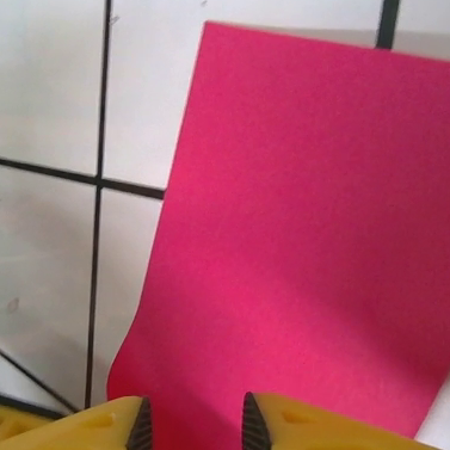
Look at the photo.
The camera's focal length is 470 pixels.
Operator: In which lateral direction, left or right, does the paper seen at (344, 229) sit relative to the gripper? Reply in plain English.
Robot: The lateral correction needed for the paper seen at (344, 229) is to the right.
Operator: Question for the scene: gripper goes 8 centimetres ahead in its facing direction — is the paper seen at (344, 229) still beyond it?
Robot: No
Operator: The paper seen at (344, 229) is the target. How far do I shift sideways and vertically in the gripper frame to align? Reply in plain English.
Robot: The alignment correction needed for the paper seen at (344, 229) in the tool frame is 3.5 centimetres right and 2.5 centimetres up.
